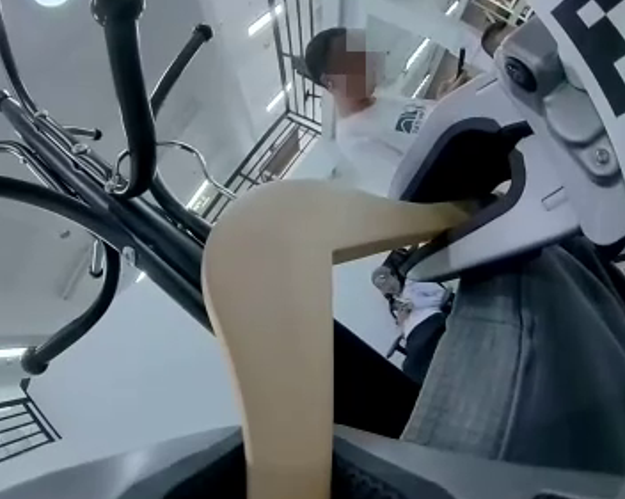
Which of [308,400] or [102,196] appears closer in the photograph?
[308,400]

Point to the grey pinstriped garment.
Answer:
[526, 359]

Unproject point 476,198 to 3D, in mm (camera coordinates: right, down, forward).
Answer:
(109, -36, 169)

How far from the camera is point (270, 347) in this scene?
88 mm

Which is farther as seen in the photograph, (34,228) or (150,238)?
(34,228)

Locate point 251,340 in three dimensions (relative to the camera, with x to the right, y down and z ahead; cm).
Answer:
(-2.1, 3.1, 8.8)

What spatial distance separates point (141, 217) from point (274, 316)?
12.6 centimetres

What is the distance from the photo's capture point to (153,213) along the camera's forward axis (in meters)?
0.163

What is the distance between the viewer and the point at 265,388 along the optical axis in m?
0.080

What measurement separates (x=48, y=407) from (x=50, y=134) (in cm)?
400.7

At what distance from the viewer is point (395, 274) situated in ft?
7.345

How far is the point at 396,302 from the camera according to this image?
2114 millimetres

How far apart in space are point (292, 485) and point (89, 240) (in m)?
6.351

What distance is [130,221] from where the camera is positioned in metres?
0.154

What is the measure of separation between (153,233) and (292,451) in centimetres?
15.0

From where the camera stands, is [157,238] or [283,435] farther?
[157,238]

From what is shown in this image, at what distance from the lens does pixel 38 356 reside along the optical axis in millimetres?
119

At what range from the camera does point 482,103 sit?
0.125 metres
